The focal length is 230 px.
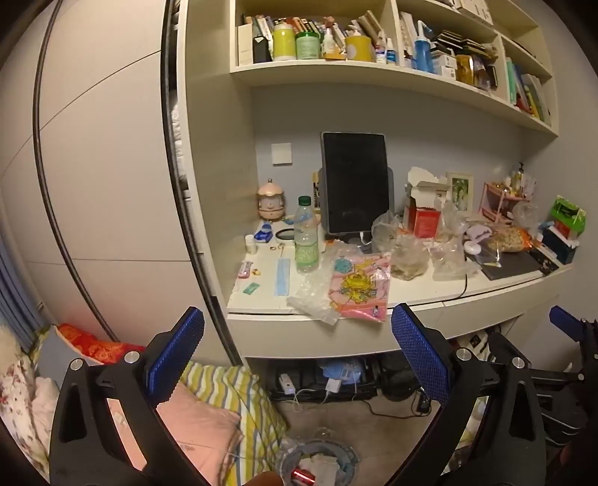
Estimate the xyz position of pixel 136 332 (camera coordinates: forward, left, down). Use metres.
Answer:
(0.709, 0.648, 0.366)

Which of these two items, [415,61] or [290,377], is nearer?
[415,61]

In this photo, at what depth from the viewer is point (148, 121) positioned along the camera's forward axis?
37.2 centimetres

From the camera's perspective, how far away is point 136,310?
0.641 metres

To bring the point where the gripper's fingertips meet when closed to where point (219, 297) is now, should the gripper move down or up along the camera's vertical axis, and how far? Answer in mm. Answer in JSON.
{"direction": "down", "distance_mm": 100}

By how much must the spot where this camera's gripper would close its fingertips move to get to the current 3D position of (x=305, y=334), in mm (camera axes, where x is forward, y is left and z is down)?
(422, -23, 201)

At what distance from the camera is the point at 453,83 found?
0.498m

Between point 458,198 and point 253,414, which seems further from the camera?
point 458,198

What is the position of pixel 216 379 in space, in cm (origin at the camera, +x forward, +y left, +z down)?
(67.1, 28.5, 48.5)

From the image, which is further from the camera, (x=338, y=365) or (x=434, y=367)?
(x=338, y=365)

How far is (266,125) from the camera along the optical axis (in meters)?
0.878

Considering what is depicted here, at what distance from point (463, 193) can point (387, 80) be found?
70.2 cm

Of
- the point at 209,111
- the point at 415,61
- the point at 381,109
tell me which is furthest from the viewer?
the point at 381,109

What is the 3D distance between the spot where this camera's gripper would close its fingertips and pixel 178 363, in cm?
7.4

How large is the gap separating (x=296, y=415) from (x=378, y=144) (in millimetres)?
1232

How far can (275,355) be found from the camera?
1.973ft

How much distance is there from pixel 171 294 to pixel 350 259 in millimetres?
531

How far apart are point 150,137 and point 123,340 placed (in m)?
0.903

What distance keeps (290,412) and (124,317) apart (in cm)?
88.0

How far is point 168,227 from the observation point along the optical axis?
0.493 metres

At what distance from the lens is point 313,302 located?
52.9 cm

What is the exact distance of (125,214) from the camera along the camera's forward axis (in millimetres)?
475

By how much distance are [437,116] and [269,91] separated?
2.540 feet

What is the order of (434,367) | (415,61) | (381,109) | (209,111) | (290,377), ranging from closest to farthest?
(434,367) < (209,111) < (415,61) < (381,109) < (290,377)

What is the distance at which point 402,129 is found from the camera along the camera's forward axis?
0.858 metres

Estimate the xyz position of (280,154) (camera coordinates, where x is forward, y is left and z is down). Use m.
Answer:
(0.936, 0.071, -0.376)

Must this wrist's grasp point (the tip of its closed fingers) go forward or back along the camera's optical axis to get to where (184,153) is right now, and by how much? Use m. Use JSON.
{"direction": "forward", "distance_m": 0.243}
